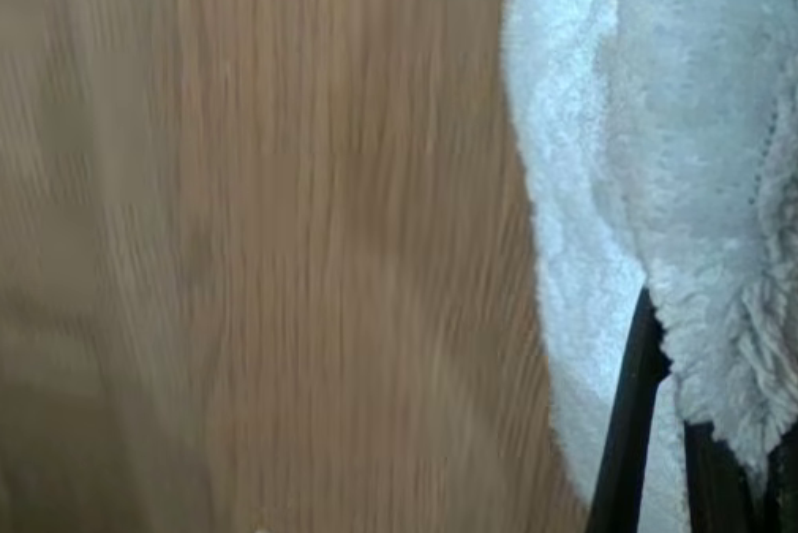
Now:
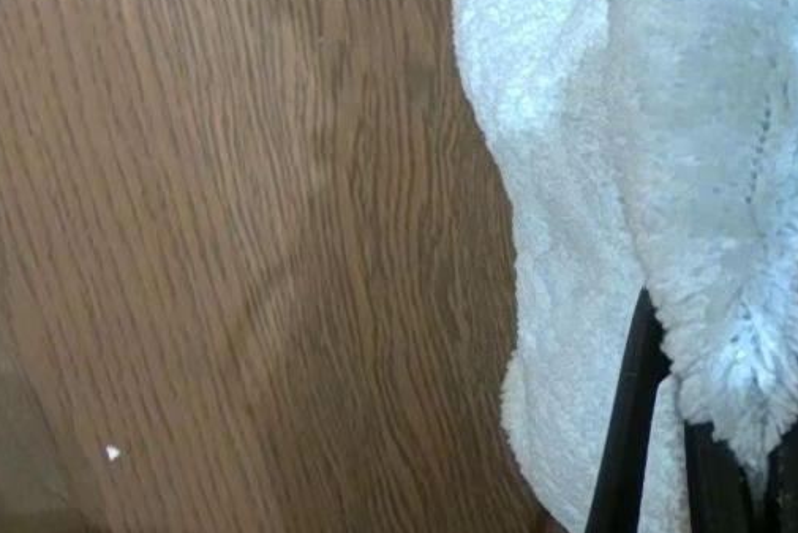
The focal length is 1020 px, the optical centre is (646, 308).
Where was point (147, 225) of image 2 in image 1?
[350, 378]
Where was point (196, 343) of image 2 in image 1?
[360, 486]
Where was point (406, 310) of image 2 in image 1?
[559, 528]
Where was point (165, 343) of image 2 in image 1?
[333, 476]
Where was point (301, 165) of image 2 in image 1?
[504, 378]
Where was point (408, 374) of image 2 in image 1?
out of view
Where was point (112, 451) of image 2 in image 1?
out of view
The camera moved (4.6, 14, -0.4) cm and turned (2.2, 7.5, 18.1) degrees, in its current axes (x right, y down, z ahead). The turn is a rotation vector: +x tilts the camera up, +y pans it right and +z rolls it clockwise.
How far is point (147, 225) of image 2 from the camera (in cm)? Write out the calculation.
In image 1: (350, 378)
Lens distortion: small
Corrected for the turn = (350, 378) rotated by (-2.2, -7.5, -18.1) degrees = (244, 536)
Shift in y = 536 - 225 = 311 px
Pixels from centre = 536 - 308 = 228 px
Depth = (focal length * move down - pixels from centre * move ahead) / shift = (1020 * 14 - 228 * (-0.4)) / 311 = (14280 - (-91.2)) / 311 = 14371.2 / 311 = 46.2 cm
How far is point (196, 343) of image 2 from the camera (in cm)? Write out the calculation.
In image 1: (360, 486)
Lens distortion: small
Corrected for the turn = (360, 486) rotated by (-2.2, -7.5, -18.1) degrees = (290, 641)
Shift in y = 641 - 343 = 298 px
Pixels from centre = 641 - 308 = 333 px
Depth = (focal length * move down - pixels from centre * move ahead) / shift = (1020 * 14 - 333 * (-0.4)) / 298 = (14280 - (-133.2)) / 298 = 14413.2 / 298 = 48.4 cm
